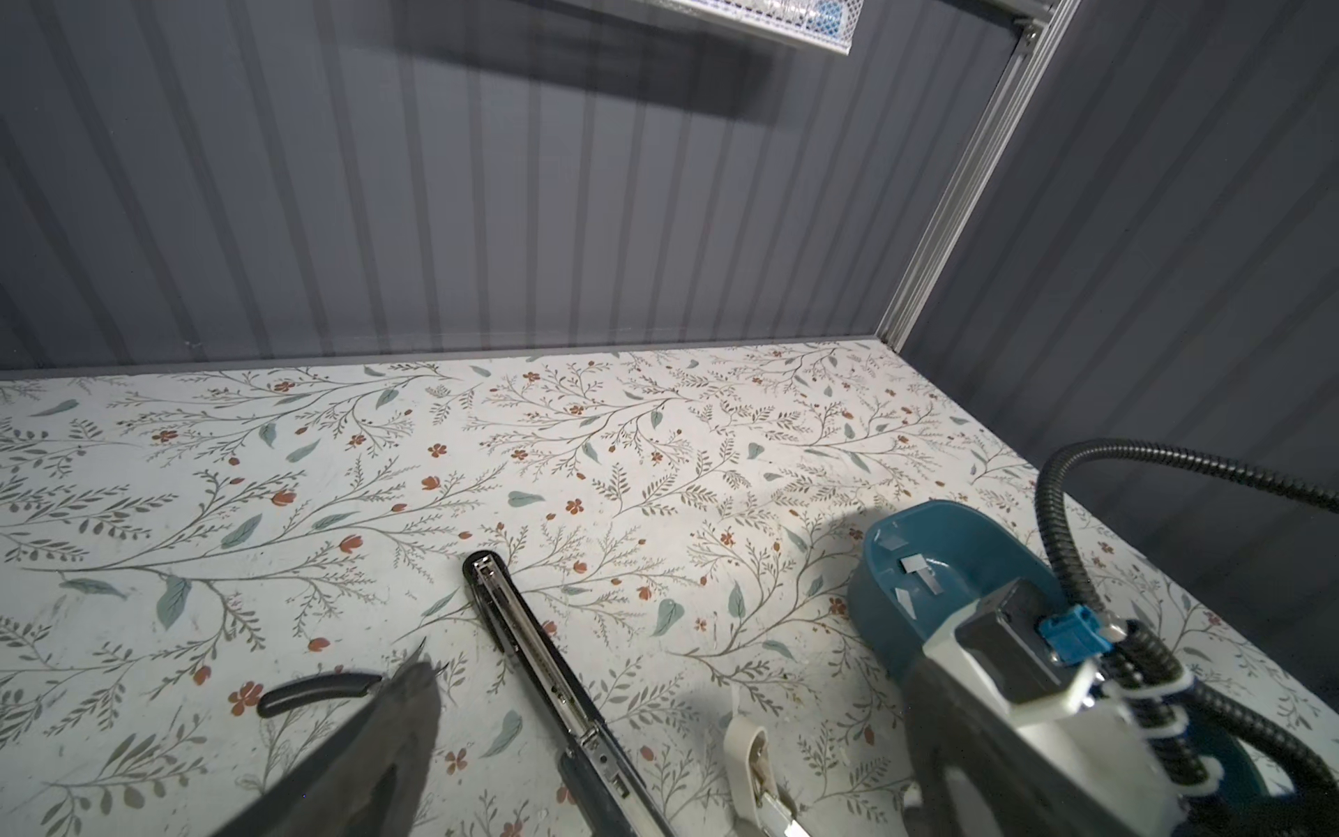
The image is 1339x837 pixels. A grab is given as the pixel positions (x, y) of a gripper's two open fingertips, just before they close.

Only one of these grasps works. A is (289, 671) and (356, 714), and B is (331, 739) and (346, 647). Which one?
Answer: B

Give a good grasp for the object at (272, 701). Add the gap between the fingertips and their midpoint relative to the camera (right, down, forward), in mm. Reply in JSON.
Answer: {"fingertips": [[315, 724], [327, 664]], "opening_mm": 33, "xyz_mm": [-210, 154, 282]}

